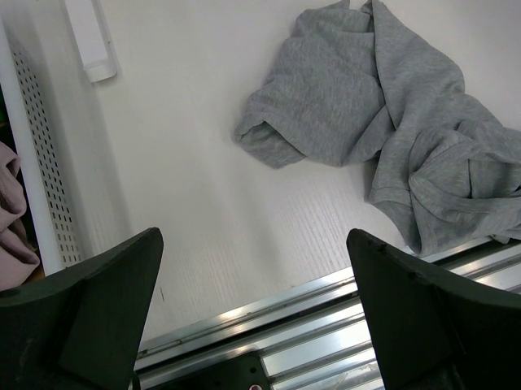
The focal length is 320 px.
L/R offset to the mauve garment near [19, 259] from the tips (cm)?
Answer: 20.9cm to the left
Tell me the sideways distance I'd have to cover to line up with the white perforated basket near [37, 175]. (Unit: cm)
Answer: 18.2cm to the left
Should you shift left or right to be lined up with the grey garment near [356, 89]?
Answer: right
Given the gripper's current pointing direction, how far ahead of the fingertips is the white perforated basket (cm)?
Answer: 9.7cm
